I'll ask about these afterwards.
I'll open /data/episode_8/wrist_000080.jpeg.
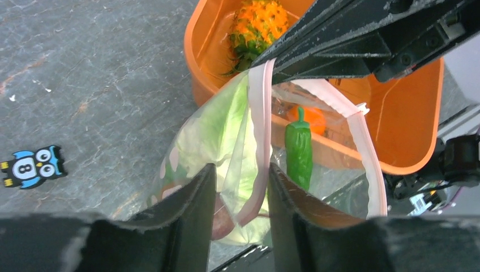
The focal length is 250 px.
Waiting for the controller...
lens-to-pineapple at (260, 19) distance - 38.4 centimeters.
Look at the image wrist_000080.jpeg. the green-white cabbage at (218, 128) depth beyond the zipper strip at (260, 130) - 2.5 centimeters.
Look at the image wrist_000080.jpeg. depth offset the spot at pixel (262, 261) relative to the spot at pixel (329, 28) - 29.8 centimeters.
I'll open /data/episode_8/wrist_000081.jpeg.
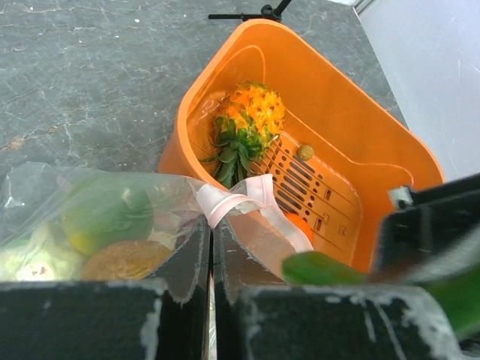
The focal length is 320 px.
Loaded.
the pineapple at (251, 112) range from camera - 43.3 centimeters.
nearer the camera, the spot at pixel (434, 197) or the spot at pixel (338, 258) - The spot at pixel (434, 197).
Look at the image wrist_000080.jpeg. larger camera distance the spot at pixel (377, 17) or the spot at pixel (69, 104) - The spot at pixel (69, 104).
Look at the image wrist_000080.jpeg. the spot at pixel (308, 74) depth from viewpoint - 15.4 centimeters.
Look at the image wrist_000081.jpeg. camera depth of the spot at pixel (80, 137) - 42.2 centimeters.
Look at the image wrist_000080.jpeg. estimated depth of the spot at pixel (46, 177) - 34.7 centimeters.
